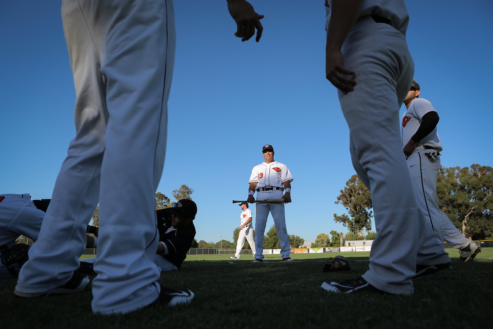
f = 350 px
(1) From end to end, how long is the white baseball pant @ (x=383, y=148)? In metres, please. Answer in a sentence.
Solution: My estimate is 1.16 meters.
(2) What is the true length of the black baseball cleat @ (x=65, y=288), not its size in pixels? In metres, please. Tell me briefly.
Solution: around 0.30 meters
